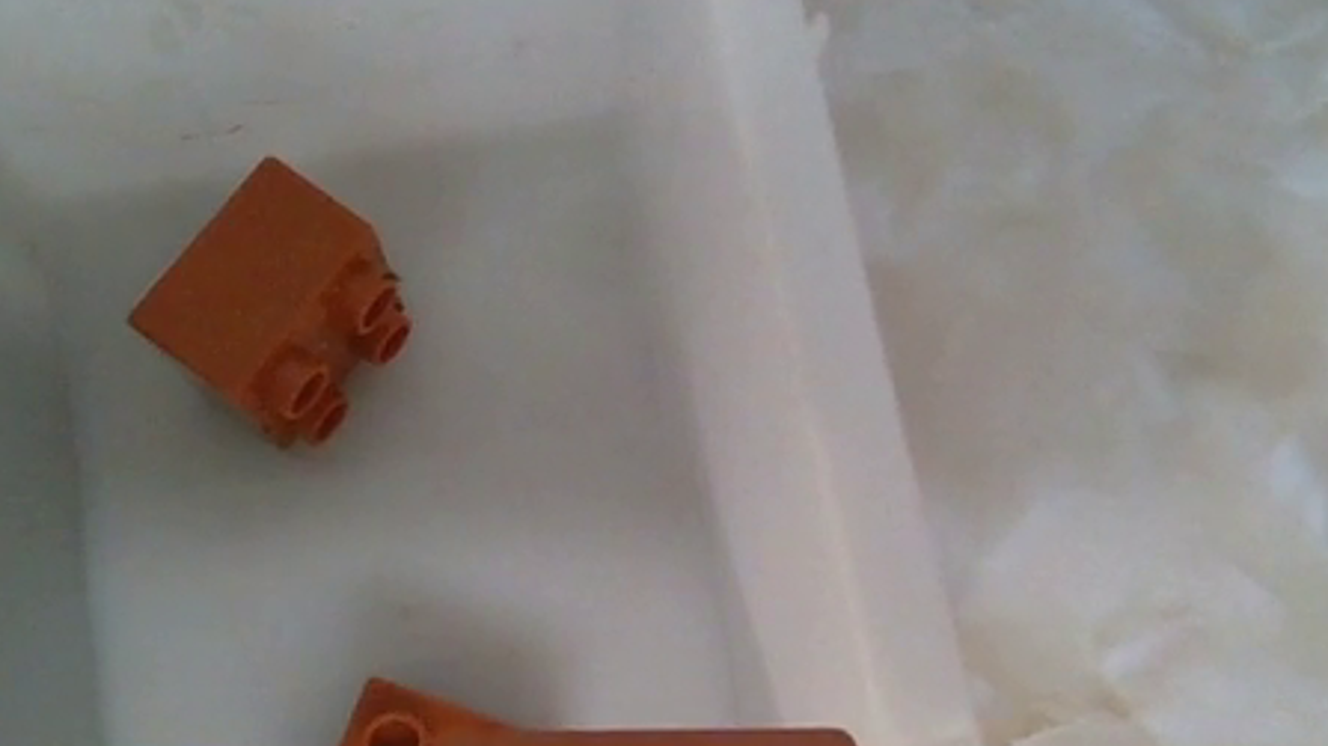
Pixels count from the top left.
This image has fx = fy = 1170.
On which side should I place a label so it stays clear of the orange lego at (396, 720), left or right?
right

Was the camera aimed too far right to have the brown lego at (277, 298) centred?
yes

If the brown lego at (277, 298) were pushed directly away from the centre of the photo, which way would it move in the image, left or right?
left

